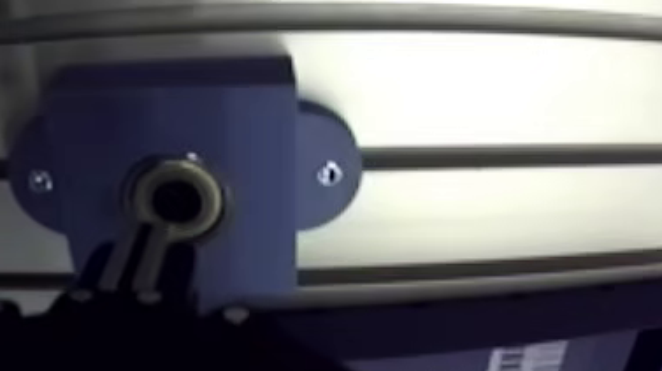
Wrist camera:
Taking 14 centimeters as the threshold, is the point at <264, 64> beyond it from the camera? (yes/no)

Yes.

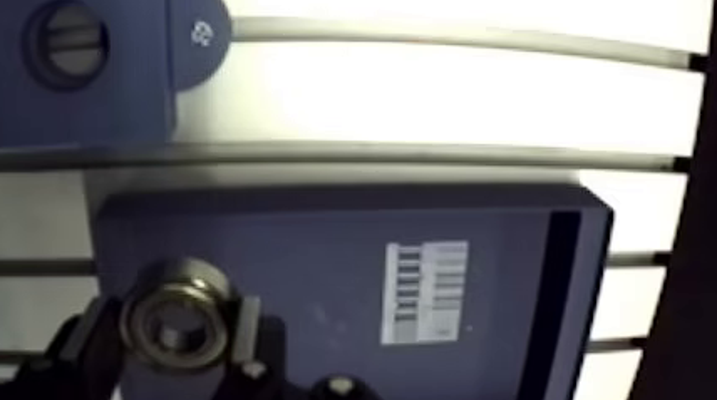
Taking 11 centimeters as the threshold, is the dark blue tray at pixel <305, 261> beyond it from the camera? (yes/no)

Yes.

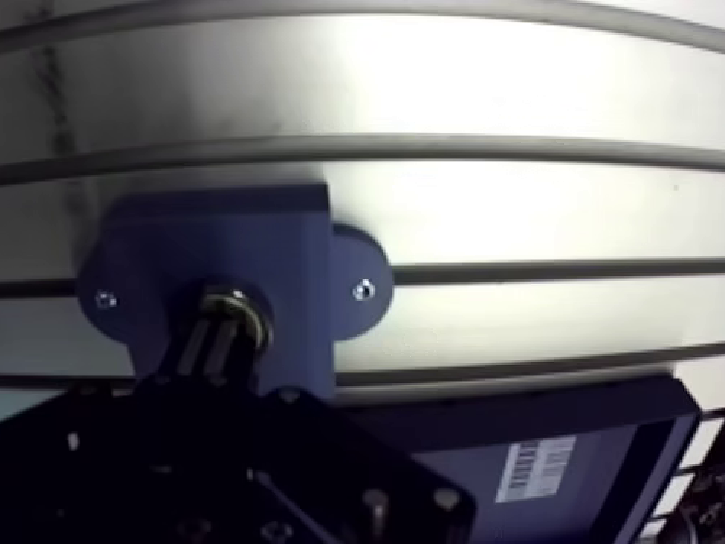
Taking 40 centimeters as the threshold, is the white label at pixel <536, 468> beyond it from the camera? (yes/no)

No.

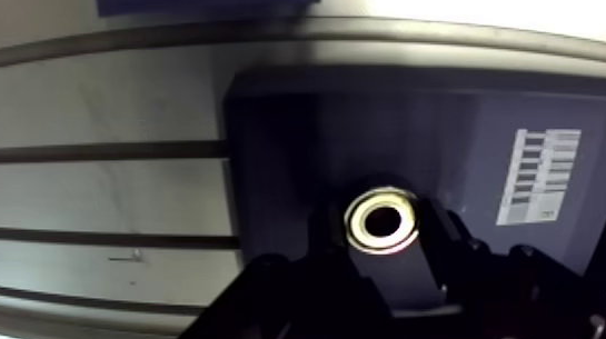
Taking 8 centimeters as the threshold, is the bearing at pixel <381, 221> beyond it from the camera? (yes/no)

Yes.

